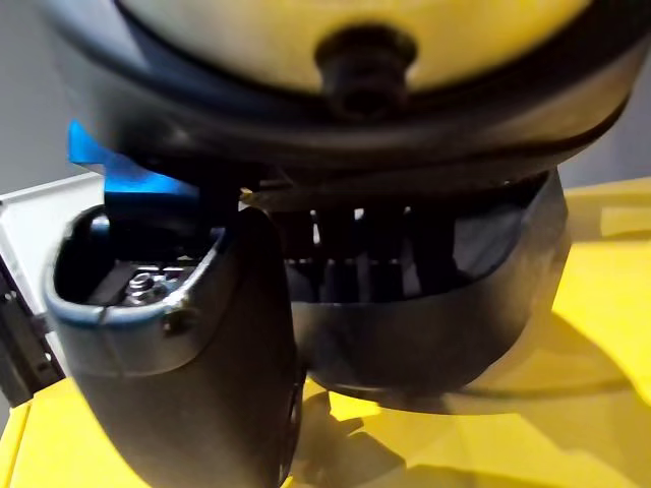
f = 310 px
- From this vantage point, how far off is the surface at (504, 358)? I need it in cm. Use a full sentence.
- From the lens, the surface at (504, 358) is about 10.6cm away.
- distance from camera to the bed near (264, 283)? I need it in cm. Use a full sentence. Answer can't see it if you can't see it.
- can't see it
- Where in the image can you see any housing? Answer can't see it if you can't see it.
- (436, 316)
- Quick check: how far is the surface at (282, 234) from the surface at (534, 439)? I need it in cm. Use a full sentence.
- Going straight from the surface at (282, 234) to the surface at (534, 439) covers 9.5cm.
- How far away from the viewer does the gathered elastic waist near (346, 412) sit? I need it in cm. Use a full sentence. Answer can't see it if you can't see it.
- can't see it
